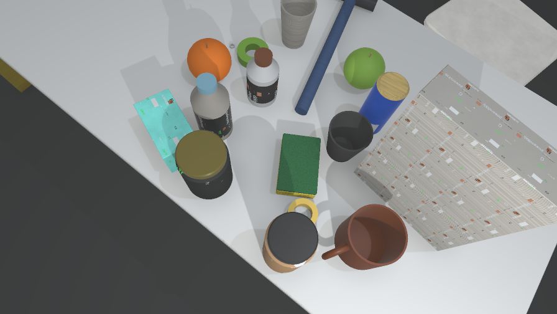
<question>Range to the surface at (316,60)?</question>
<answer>71 centimeters.</answer>
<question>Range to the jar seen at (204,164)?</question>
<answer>50 centimeters.</answer>
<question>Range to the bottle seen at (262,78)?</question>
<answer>59 centimeters.</answer>
